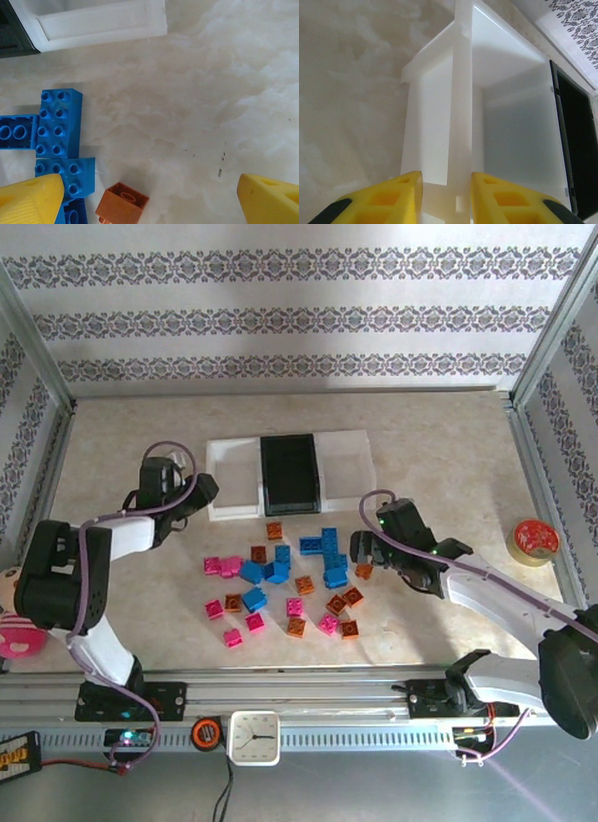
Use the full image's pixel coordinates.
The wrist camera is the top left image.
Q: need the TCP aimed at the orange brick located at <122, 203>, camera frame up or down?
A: down
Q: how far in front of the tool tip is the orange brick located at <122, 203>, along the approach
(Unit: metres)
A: about 0.024 m
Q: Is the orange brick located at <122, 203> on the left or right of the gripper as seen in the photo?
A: left
